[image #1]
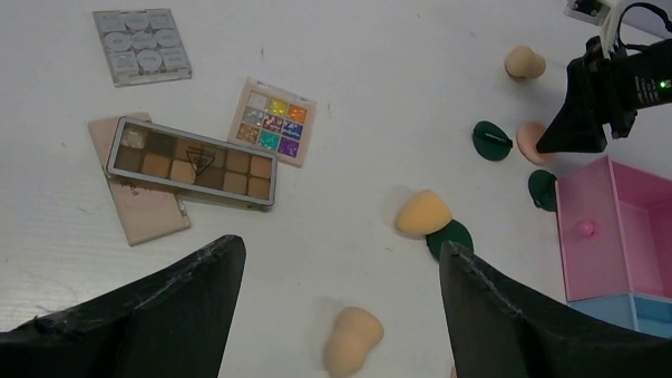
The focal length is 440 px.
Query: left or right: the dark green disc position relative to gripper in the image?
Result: right
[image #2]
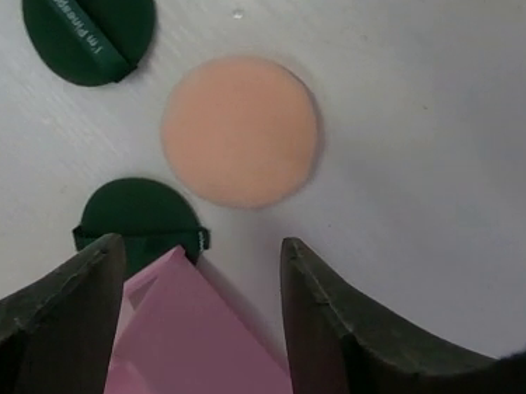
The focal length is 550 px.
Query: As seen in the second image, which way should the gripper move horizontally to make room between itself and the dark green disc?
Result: right
